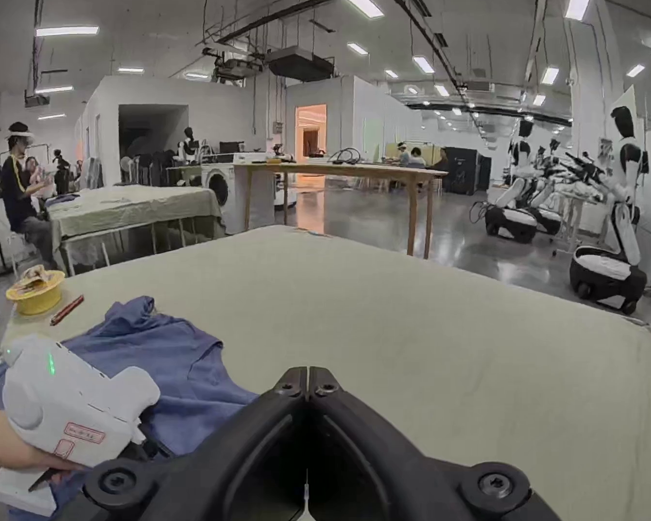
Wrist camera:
(1) What's the range from the camera to point (225, 291)? A rough figure will do.
Solution: approximately 0.7 meters
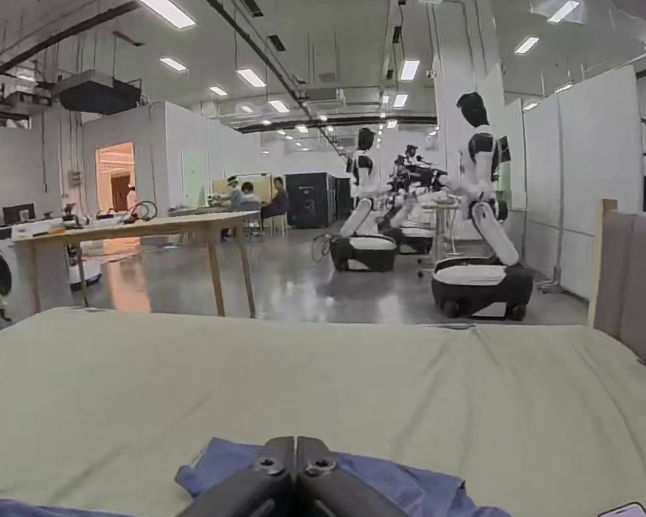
(2) What's the range from the camera to point (501, 365)? A rough figure will do.
Solution: approximately 0.7 meters
